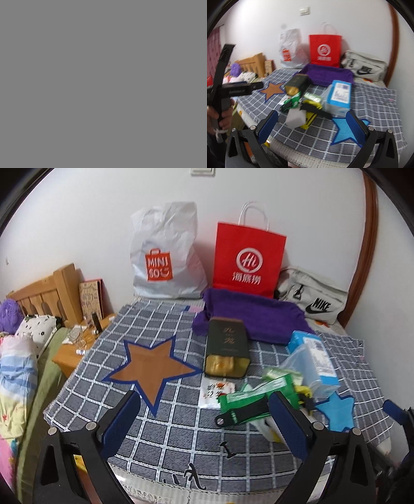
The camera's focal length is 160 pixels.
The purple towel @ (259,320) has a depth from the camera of 46 cm.
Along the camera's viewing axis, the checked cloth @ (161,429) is 22 cm out.
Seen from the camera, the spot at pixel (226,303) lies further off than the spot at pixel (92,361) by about 23 cm.
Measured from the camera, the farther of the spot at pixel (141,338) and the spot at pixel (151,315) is the spot at pixel (151,315).
